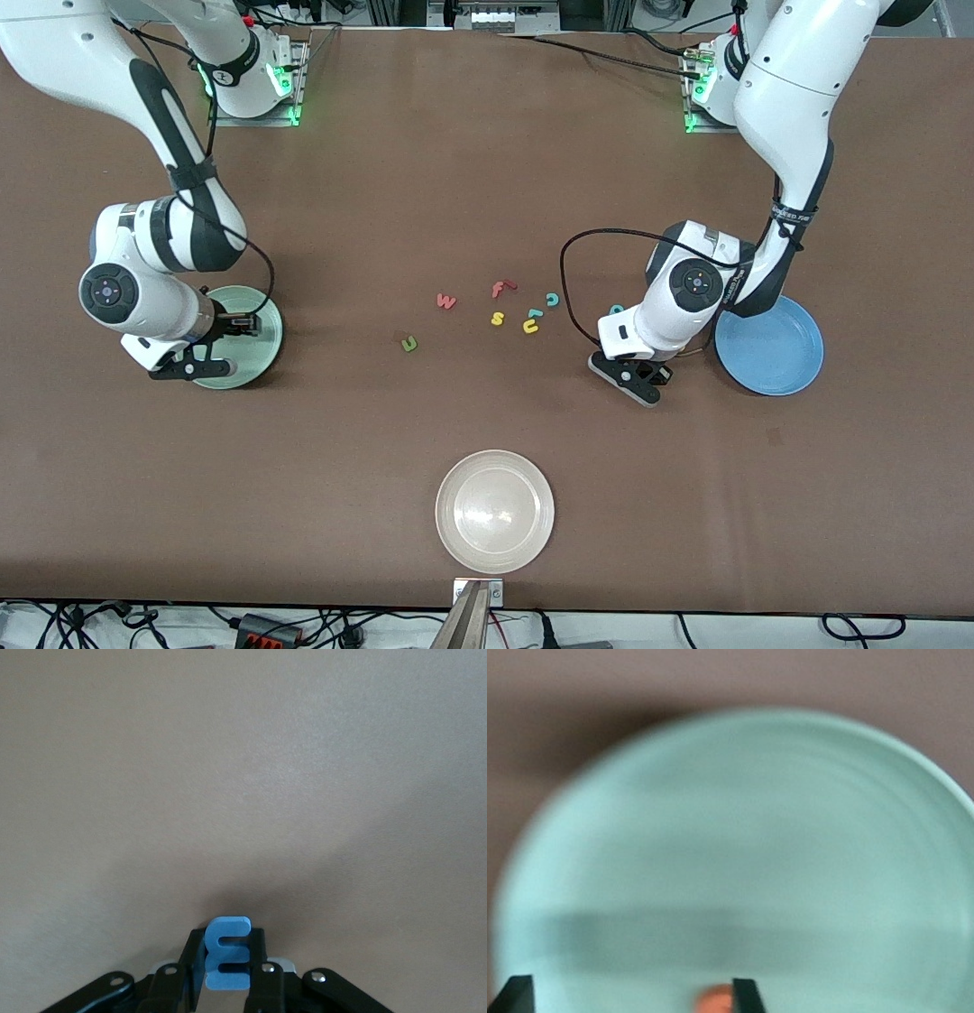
the green plate seen at [770, 843] lateral side: right
Tool tip up/down in camera frame to the green plate seen at [770, 843]: up
